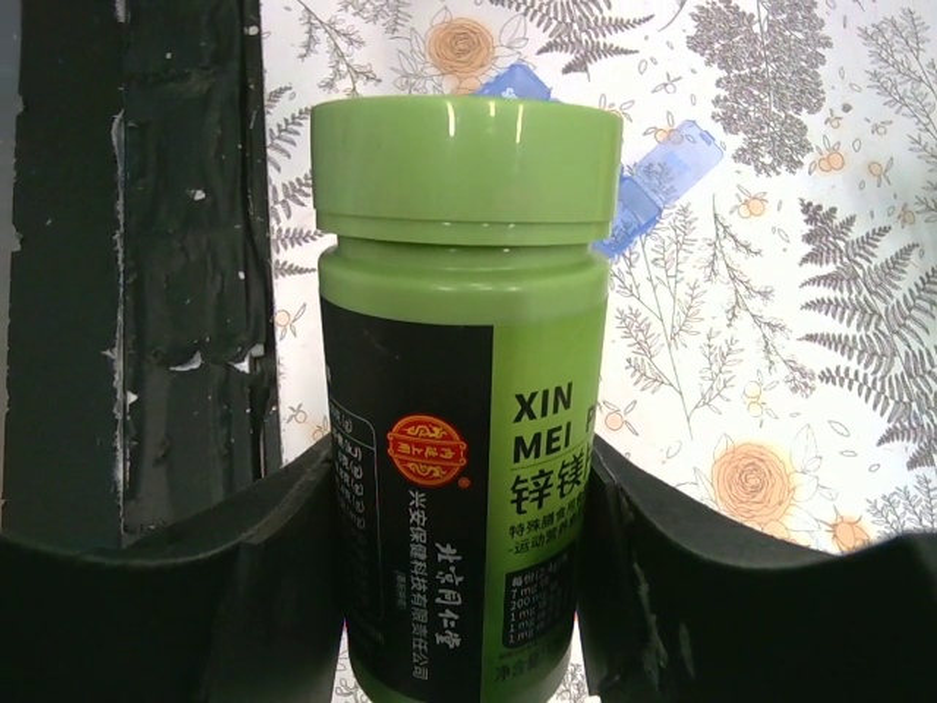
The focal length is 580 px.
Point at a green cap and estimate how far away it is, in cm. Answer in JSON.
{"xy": [417, 161], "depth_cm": 7.1}
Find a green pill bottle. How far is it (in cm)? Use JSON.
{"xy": [466, 205], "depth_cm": 7.2}
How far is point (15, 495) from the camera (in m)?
0.271
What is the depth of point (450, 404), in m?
0.083
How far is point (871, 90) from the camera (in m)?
0.343
